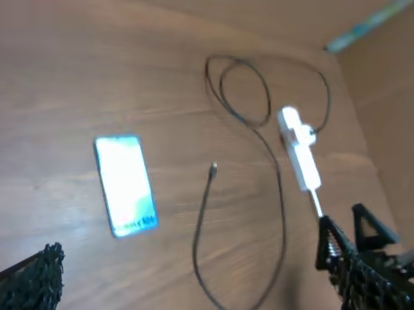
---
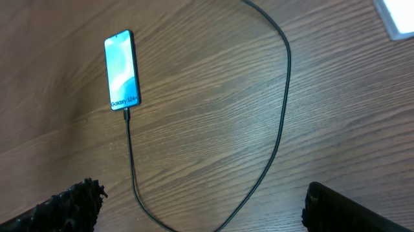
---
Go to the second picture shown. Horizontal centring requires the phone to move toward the right.
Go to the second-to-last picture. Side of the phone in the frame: left.
